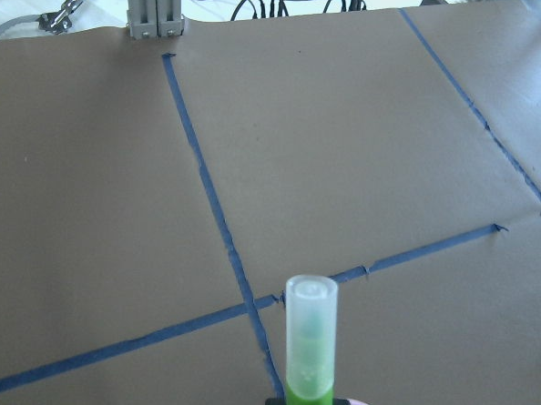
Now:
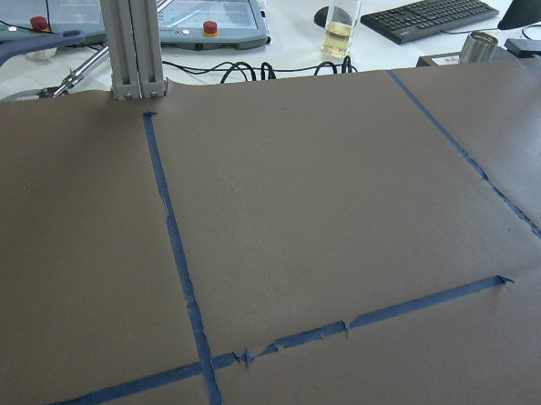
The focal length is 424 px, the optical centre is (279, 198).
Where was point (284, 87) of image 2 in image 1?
[298, 27]
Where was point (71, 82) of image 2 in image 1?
[71, 7]
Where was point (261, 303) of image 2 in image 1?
[293, 250]
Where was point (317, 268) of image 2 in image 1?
[339, 218]
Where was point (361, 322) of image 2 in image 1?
[378, 267]
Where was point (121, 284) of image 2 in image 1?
[166, 234]
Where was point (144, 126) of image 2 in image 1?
[165, 70]
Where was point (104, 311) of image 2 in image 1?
[155, 259]
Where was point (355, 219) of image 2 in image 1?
[371, 170]
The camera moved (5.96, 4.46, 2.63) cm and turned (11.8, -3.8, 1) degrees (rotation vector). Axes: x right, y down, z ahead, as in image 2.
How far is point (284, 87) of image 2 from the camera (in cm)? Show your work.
Match in image 1: (298, 27)
Lens distortion: small
With the camera's turn undone = (298, 27) rotated by (-11.8, 3.8, -1) degrees = (322, 121)
Shift in x = 322 - 284 = 38 px
Pixels from centre = 322 - 279 = 43 px
Depth = (focal length × move right - pixels from centre × move ahead) / shift = (424 × 5.96 - 43 × 2.63) / 38 = (2527.04 - 113.09) / 38 = 2413.95 / 38 = 63.5 cm
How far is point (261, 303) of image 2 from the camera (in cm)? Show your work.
Match in image 1: (293, 250)
Lens distortion: small
With the camera's turn undone = (293, 250) rotated by (-11.8, 3.8, -1) degrees = (324, 342)
Shift in x = 324 - 261 = 63 px
Pixels from centre = 324 - 279 = 45 px
Depth = (focal length × move right - pixels from centre × move ahead) / shift = (424 × 5.96 - 45 × 2.63) / 63 = (2527.04 - 118.35) / 63 = 2408.69 / 63 = 38.2 cm
